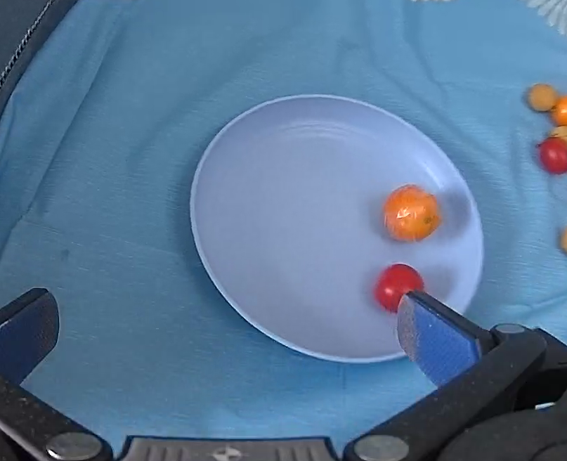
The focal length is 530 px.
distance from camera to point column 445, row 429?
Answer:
Depth: 0.069 metres.
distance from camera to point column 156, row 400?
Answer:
Depth: 0.268 metres.
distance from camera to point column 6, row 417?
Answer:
Depth: 0.064 metres.
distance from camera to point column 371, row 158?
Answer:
Depth: 0.368 metres.
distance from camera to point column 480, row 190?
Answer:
Depth: 0.381 metres.
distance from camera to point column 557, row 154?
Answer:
Depth: 0.397 metres.
